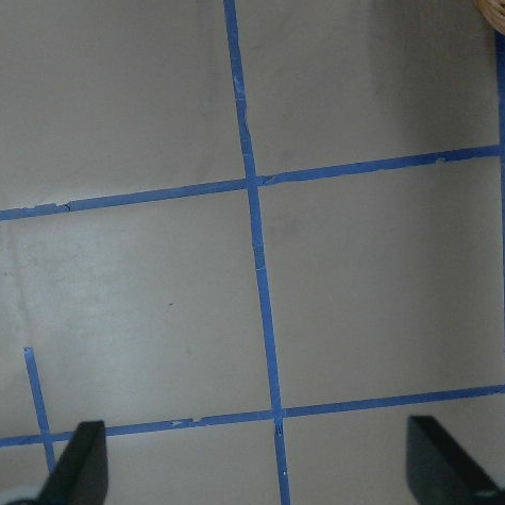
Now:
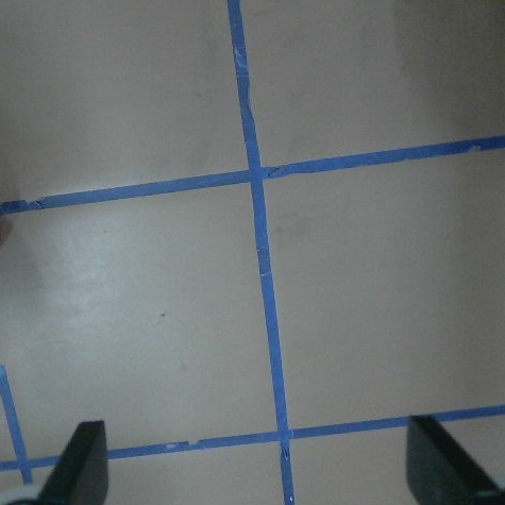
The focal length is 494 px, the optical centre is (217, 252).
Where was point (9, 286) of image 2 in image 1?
[38, 278]
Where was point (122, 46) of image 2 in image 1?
[140, 74]
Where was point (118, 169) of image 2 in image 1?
[134, 177]
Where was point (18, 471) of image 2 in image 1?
[41, 444]
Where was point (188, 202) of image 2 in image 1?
[194, 205]
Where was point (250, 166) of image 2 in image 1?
[247, 175]
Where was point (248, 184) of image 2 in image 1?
[245, 190]
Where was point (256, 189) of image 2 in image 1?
[252, 195]
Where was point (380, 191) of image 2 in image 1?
[359, 197]
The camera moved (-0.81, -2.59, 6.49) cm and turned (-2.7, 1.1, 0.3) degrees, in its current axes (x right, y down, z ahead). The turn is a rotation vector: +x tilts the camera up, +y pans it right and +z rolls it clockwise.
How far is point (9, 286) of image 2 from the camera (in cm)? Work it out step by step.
In image 1: (38, 278)
Lens distortion: small
Without the rotation = (38, 278) rotated by (2.7, -1.1, -0.3) degrees = (28, 256)
Shift in y = 256 − 286 = -30 px
Pixels from centre = 256 − 252 = 4 px
Depth = (focal length × move down − pixels from centre × move ahead) / shift = (494 × (-2.59) − 4 × 6.49) / (-30) = (-1279.46 − 25.96) / (-30) = -1305.42 / (-30) = 43.5 cm
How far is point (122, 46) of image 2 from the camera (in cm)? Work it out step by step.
In image 1: (140, 74)
Lens distortion: small
Without the rotation = (140, 74) rotated by (2.7, -1.1, -0.3) degrees = (128, 47)
Shift in x = 128 − 122 = 6 px, too small to triangulate
Estimated depth ≈ 38.0 cm
